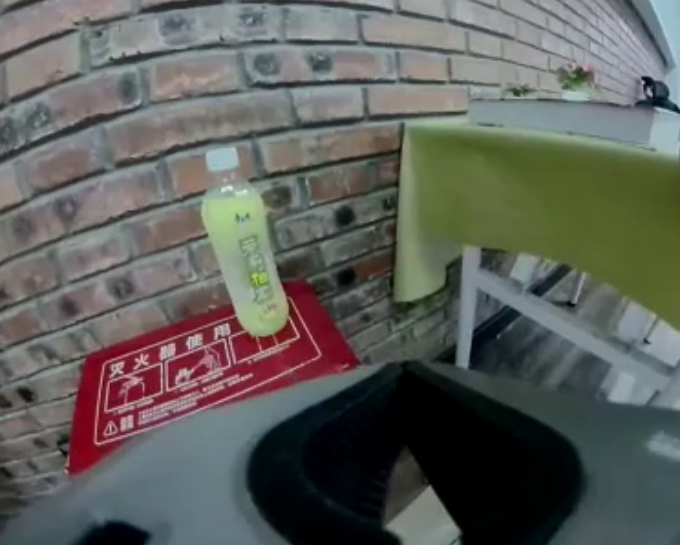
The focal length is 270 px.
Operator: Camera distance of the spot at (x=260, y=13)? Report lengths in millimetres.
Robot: 261 mm
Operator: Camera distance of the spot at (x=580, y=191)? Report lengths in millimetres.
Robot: 194 mm
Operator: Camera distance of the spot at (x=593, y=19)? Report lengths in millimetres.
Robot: 478 mm
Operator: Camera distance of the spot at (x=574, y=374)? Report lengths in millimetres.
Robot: 680 mm
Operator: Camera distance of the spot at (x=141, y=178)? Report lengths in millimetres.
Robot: 303 mm
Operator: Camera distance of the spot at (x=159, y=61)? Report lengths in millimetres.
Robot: 248 mm
